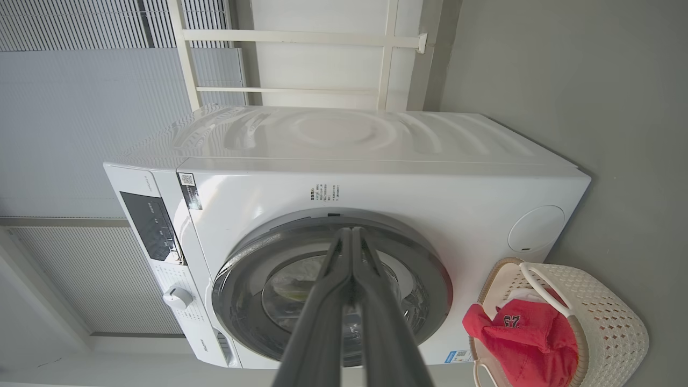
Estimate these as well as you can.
> Compute the depth of the surface at column 281, row 249 in camera coordinates. No need to be exact.
Roughly 42 cm from the viewpoint.
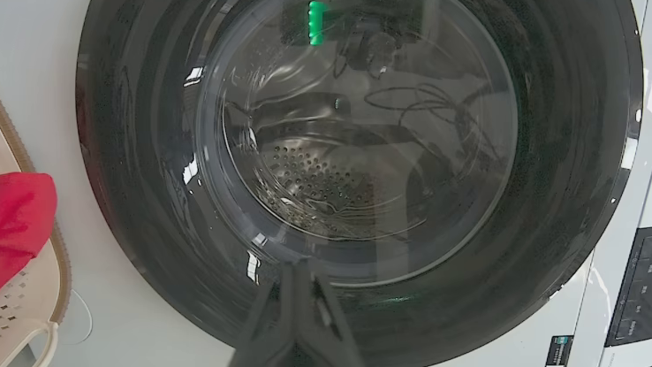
> Compute the depth of the surface at column 75, row 18 in camera coordinates. No need to be exact.
Roughly 36 cm from the viewpoint.
